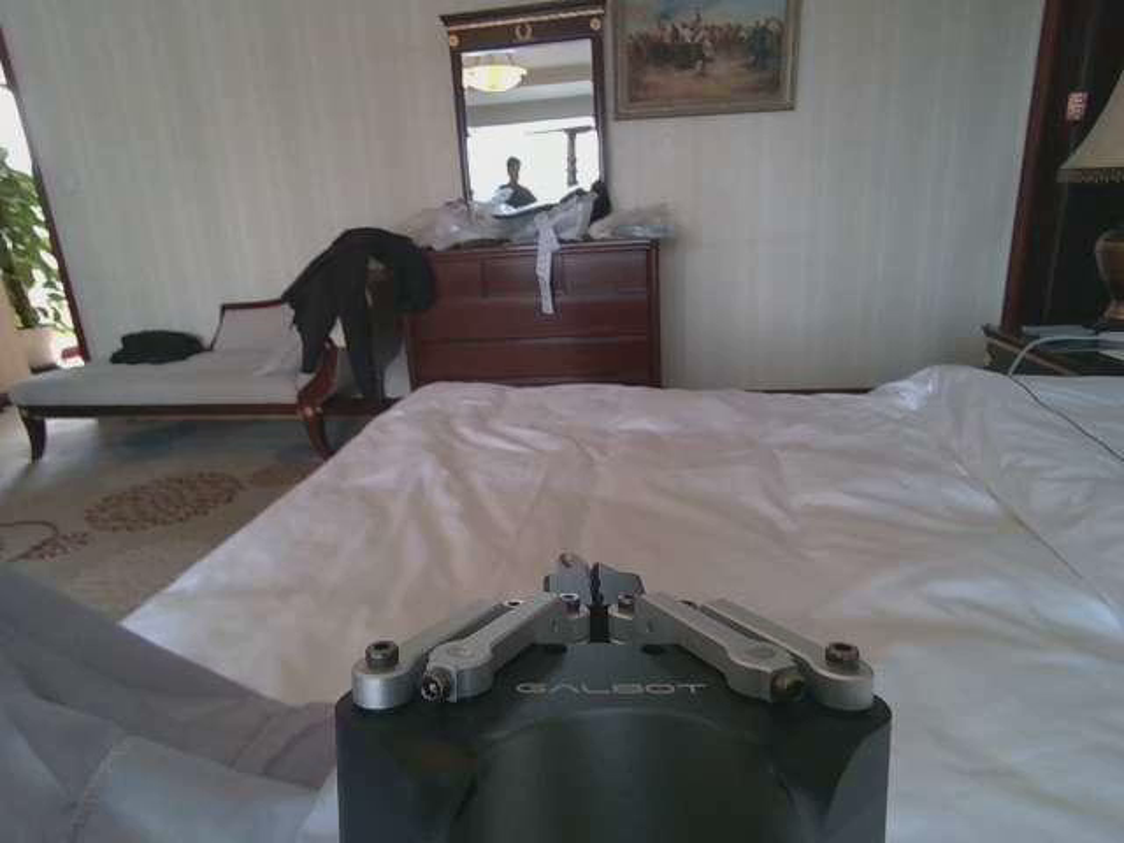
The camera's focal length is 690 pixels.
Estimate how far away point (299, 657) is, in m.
0.66
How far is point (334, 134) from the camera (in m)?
3.43
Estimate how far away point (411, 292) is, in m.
3.03
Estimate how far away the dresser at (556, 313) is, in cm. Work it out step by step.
Actual size ≈ 110.9 cm
Endpoints: (411, 315), (657, 313)
Apparent size = √((657 − 411)² + (315 − 313)²) = 246 px
Distance from the camera = focal length × actual size ÷ apparent size = 690 × 110.9 ÷ 246 = 311.1 cm
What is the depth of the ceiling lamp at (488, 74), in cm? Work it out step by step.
Actual size ≈ 29.0 cm
Endpoints: (462, 74), (524, 74)
Apparent size = 524 − 462 = 62 px
Distance from the camera = focal length × actual size ÷ apparent size = 690 × 29.0 ÷ 62 = 322.7 cm
